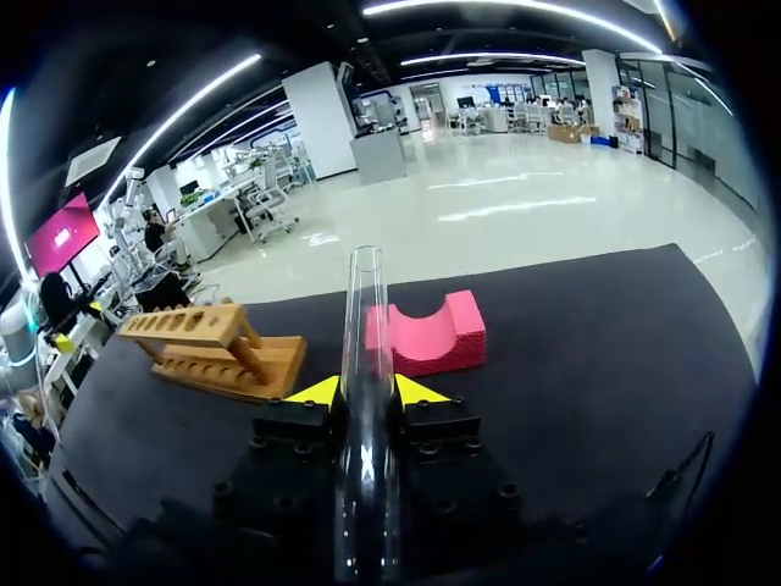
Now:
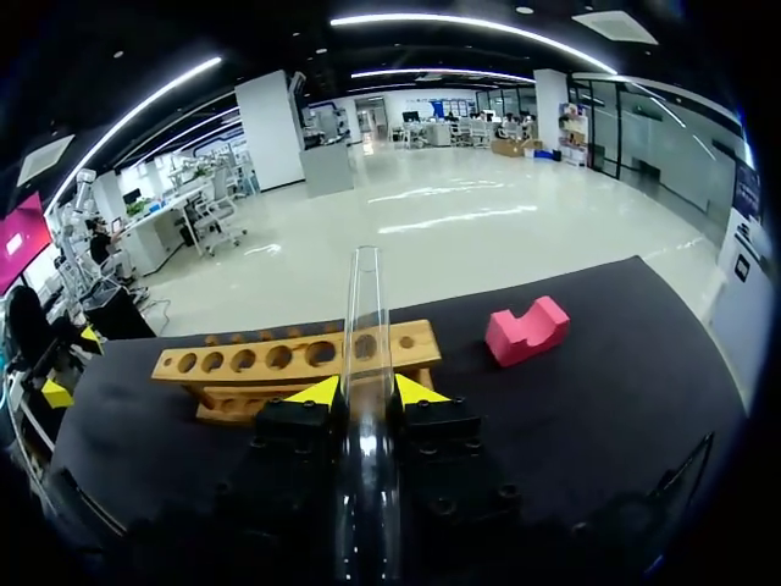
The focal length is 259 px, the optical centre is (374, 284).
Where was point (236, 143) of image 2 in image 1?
[293, 134]
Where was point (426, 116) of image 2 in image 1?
[481, 102]
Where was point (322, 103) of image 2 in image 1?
[376, 91]
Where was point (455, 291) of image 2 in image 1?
hidden
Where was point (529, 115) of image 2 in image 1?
[583, 99]
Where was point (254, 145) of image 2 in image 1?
[307, 136]
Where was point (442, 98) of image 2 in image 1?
[497, 83]
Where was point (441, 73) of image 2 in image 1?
[491, 58]
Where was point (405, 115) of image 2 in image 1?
[460, 101]
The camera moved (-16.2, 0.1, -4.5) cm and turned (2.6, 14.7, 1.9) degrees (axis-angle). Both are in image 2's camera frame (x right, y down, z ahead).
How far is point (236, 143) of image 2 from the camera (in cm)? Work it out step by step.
Same point in image 1: (293, 134)
Lens distortion: too large to triangulate
Estimated depth ≈ 458.4 cm
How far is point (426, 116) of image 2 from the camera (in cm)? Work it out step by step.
Same point in image 1: (481, 102)
Lens distortion: too large to triangulate
Estimated depth ≈ 556.7 cm
